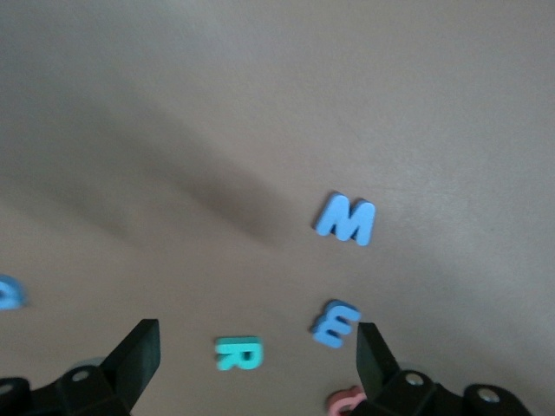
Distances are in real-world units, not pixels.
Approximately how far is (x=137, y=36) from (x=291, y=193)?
13.5 cm

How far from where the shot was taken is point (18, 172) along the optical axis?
219mm

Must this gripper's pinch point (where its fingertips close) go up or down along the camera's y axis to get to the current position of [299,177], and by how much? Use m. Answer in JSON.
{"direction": "up", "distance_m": 0.086}

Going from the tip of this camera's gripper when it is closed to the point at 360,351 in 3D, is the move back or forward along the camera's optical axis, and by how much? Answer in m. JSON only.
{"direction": "back", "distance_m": 0.019}

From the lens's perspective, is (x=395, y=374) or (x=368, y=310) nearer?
(x=395, y=374)

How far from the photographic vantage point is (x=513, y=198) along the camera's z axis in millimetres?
239

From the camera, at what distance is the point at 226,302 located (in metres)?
0.254

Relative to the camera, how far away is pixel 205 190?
228 millimetres

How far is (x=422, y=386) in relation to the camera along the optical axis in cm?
10.1

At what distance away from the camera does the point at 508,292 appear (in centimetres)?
26.2

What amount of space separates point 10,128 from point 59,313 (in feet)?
0.445

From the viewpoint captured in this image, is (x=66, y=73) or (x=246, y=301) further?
(x=246, y=301)

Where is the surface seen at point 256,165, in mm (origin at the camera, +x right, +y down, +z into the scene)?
(-16, -30, 224)

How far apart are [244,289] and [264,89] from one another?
142 mm

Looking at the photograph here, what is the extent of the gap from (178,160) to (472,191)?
20.4 centimetres

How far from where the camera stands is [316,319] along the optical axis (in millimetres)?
262

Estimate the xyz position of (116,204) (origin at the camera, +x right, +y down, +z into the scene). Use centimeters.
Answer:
(-11.2, -0.5, 22.8)

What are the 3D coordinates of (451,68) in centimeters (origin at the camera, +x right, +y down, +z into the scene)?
(10.8, -9.0, 21.1)

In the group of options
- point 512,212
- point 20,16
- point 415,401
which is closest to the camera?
point 415,401

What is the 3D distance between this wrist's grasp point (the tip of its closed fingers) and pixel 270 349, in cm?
11.5

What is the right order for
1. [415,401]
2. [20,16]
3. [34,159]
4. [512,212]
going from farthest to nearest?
[512,212] → [34,159] → [20,16] → [415,401]

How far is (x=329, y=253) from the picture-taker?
24.6 centimetres

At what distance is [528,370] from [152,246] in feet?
1.073

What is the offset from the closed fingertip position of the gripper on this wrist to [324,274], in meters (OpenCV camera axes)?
(0.043, -0.016, 0.086)

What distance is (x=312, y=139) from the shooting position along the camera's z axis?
0.221 meters

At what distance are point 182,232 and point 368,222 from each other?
5.13 inches
